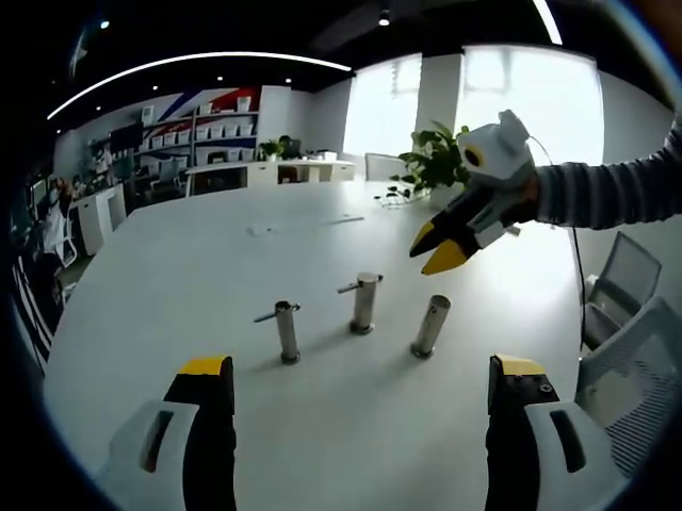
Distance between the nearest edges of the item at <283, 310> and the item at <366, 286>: 5.9cm
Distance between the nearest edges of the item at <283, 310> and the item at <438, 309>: 10.9cm
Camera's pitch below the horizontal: 26 deg
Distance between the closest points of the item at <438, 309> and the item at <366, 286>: 4.3cm
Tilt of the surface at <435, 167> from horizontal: 66 deg
